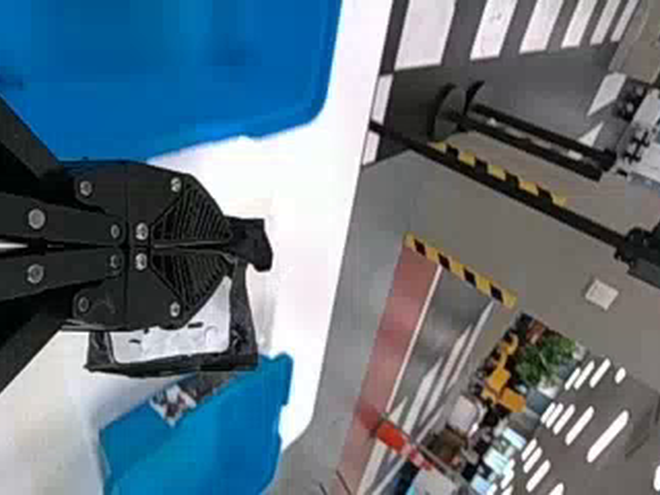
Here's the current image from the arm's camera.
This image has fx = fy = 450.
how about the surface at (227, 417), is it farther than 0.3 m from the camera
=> Yes
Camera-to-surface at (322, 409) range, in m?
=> 3.45 m
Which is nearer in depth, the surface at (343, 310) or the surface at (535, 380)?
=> The surface at (343, 310)
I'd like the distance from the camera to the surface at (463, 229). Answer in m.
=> 2.59 m
